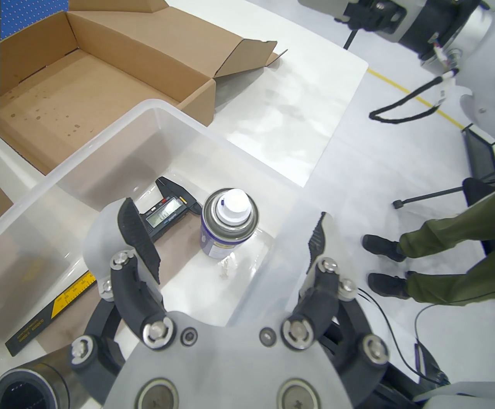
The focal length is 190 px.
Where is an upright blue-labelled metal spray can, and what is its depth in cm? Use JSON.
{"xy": [221, 240], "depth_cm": 13.1}
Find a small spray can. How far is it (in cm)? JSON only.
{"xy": [228, 224], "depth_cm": 12.6}
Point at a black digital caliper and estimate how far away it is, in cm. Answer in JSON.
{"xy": [164, 215], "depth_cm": 21.0}
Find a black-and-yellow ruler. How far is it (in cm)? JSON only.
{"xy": [50, 315], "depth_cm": 16.3}
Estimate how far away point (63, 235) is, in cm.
15.9
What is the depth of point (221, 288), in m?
0.205
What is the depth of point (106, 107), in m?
0.278
